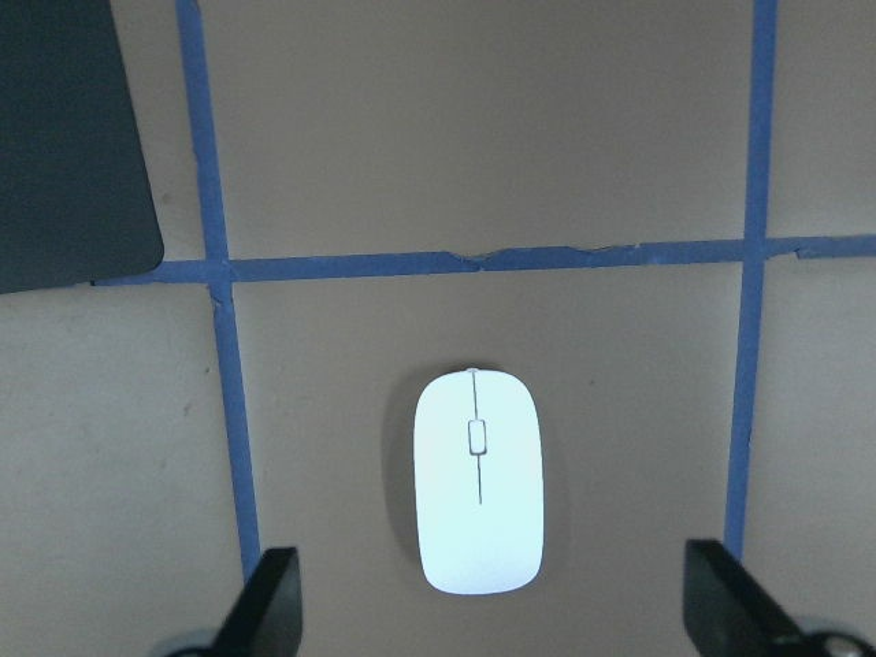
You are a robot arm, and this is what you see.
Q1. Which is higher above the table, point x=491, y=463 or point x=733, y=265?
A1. point x=491, y=463

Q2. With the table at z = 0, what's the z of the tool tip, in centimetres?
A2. 13.7

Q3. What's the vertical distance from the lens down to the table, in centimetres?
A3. 27.9

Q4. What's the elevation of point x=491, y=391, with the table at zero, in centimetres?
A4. 1.5

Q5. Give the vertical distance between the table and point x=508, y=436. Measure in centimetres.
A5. 2.0

